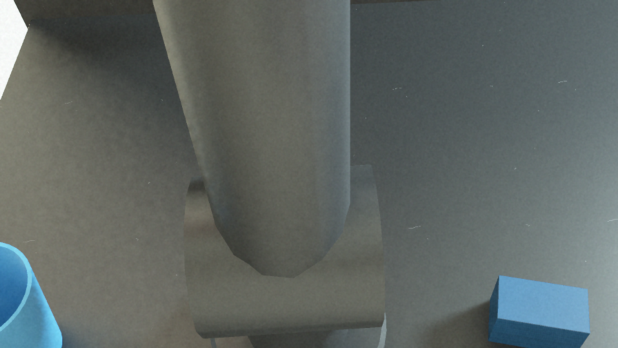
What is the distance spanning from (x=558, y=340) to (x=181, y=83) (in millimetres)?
383

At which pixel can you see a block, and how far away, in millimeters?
(538,314), 510 millimeters

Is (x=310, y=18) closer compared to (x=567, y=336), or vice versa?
(x=310, y=18)

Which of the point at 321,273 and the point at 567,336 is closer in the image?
the point at 321,273

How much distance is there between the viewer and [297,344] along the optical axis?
462 mm

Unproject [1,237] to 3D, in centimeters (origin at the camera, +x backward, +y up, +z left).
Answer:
(-63.2, -6.2, 29.9)

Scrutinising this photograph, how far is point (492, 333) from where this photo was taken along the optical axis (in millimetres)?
531

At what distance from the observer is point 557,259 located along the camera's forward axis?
58.8cm

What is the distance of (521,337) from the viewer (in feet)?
1.728

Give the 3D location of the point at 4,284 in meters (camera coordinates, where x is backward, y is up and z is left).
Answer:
(-0.539, -0.092, 0.252)

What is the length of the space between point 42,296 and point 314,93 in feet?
1.107

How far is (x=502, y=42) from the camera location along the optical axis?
0.769 m

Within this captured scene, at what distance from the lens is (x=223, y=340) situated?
1.703 ft

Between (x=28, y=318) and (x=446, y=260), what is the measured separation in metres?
0.352

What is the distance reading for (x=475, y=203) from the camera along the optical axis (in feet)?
2.068

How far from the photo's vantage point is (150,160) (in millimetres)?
683

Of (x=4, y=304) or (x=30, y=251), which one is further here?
(x=30, y=251)

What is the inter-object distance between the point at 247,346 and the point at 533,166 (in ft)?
1.116
